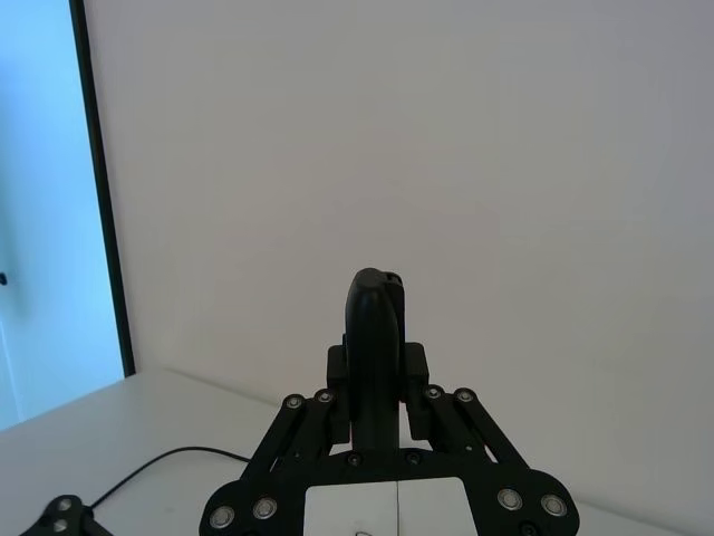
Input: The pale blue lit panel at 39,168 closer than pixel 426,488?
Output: No.
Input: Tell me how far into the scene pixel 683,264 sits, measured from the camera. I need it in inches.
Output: 15.4 in.
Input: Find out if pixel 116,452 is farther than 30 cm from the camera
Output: Yes.
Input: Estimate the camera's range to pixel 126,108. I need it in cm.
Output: 74.5 cm.
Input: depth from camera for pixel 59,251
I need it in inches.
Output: 39.0 in.
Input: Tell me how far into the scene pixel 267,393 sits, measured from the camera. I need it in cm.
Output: 71.5 cm.
